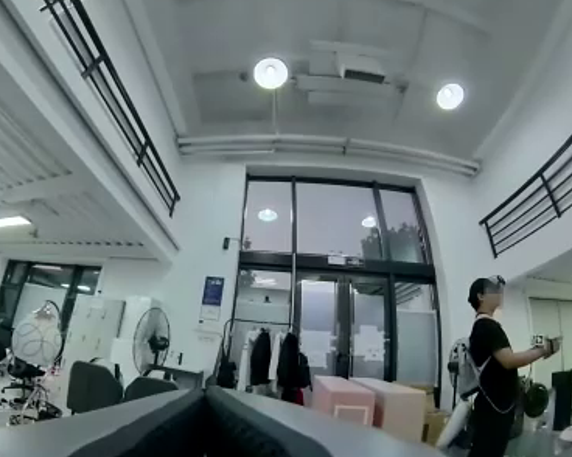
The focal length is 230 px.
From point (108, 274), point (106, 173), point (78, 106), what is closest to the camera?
point (78, 106)

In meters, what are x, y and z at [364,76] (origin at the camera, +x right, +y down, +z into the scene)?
(1.248, -2.214, 3.379)

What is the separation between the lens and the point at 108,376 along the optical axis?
1.052 meters

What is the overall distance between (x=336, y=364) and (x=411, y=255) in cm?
245.8

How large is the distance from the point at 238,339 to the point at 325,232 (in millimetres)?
2421

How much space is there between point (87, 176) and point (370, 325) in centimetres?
427.4

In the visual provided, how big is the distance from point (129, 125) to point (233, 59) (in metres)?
2.496

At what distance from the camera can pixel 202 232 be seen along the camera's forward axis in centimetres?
382.7

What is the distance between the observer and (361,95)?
13.546ft

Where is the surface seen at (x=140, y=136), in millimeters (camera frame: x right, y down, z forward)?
(-1890, -1372, 2778)

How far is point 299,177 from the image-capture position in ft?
16.376

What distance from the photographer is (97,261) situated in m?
3.320

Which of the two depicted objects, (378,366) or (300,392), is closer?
(300,392)

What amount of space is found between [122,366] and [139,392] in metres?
1.738

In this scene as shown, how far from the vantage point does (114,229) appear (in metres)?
2.943

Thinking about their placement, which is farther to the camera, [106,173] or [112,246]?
[112,246]

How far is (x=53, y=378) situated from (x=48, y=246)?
9.332 ft

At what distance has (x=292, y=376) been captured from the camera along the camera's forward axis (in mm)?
2681

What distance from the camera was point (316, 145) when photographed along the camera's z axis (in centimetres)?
457.9

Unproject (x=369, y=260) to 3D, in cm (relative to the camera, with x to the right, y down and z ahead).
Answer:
(144.5, 51.4, 416.4)

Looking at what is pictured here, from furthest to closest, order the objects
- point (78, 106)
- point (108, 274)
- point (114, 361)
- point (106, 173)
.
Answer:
point (108, 274) → point (114, 361) → point (106, 173) → point (78, 106)

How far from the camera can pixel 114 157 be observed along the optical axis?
71.71 inches

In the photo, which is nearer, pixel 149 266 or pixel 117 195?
pixel 117 195
